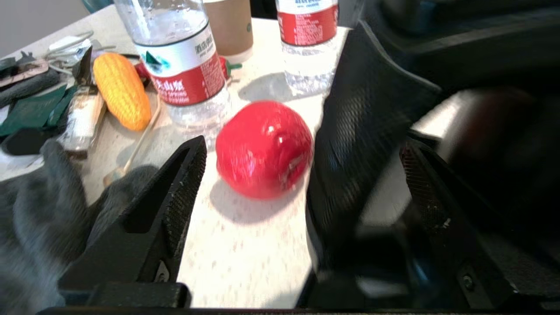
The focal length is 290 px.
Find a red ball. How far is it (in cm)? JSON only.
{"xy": [265, 140], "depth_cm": 20.9}
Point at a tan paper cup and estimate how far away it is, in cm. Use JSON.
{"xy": [228, 22], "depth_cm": 36.4}
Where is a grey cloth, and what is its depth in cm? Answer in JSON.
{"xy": [49, 220], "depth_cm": 20.7}
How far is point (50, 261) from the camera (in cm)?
17.8
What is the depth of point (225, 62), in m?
0.366
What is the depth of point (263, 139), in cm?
20.9
